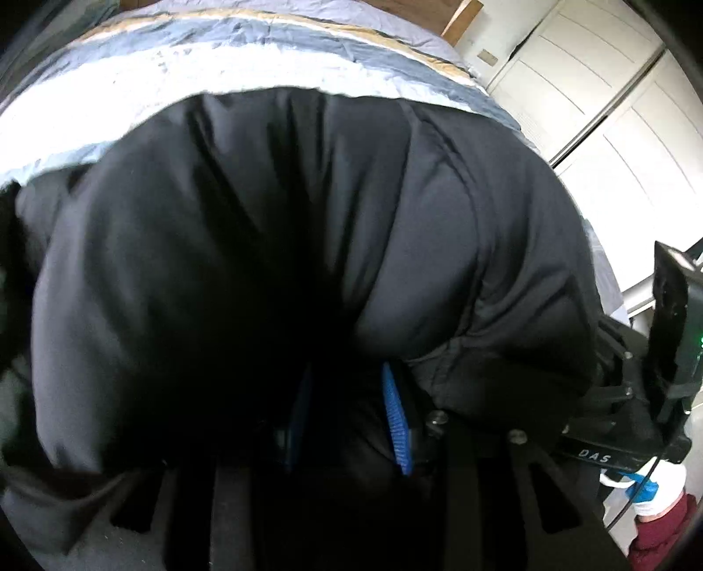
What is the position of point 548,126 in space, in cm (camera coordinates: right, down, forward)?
(121.6, -102.3, 104.5)

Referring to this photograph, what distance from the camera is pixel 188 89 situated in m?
0.205

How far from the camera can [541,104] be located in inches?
40.63

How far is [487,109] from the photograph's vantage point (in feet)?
2.096

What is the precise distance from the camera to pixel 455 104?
0.477 metres

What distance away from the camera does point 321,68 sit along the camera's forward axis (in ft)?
1.040

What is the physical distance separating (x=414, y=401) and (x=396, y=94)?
0.459 metres

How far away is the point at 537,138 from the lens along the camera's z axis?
1.145 meters

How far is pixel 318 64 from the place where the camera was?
1.057ft

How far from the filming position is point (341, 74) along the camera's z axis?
32.7cm

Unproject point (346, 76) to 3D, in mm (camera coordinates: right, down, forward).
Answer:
(0, -349, 327)

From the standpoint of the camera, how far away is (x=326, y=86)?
286 millimetres

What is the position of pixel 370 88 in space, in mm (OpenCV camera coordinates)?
(37, -324, 331)
